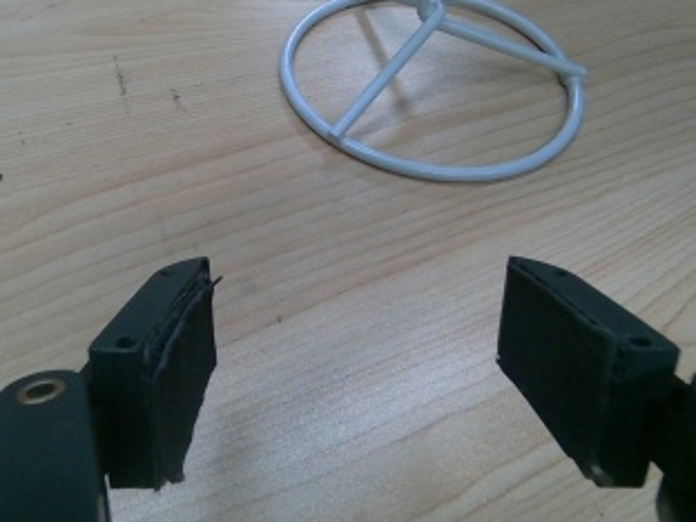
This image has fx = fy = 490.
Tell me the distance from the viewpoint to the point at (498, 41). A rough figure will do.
217 mm
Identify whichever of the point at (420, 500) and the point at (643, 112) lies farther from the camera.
the point at (643, 112)
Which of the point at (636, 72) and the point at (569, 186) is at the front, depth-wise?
the point at (569, 186)
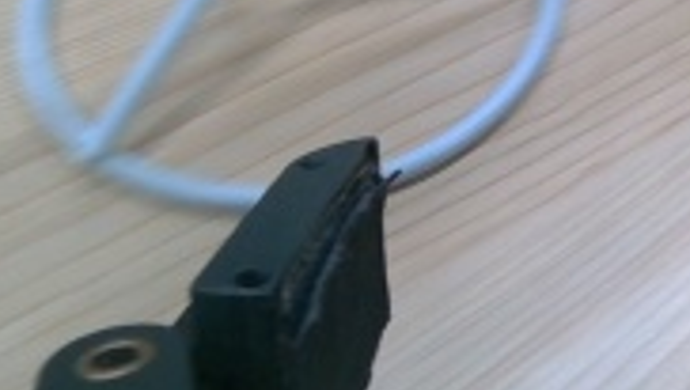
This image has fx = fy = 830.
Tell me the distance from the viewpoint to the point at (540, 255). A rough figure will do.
171 mm
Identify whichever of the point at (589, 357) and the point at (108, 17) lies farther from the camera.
the point at (108, 17)
